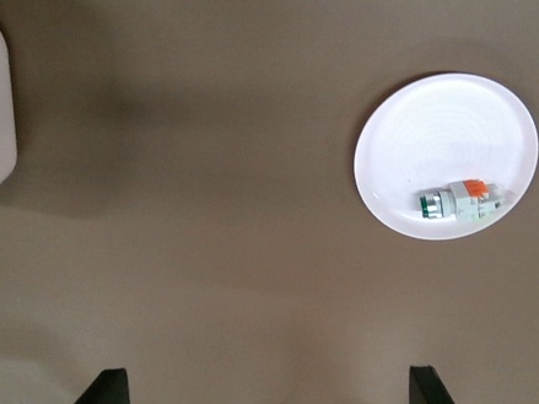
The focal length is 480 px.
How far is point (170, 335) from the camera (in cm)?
65.1
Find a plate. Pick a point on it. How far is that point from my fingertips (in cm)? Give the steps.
Where the fingertips would meet: pixel (269, 375), depth ~ 16.4 cm
Plate: pixel (452, 127), depth ~ 48.4 cm
Forward = object depth - fingertip depth = 48.4 - 16.4 = 32.0 cm
Right of the fingertips ~ 16.5 cm
Down from the fingertips ~ -13.6 cm
Distance = sqrt(forward**2 + right**2 + down**2) = sqrt(32.0**2 + 16.5**2 + (-13.6)**2) = 38.5 cm
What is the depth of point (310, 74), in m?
0.471
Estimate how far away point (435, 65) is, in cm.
46.0
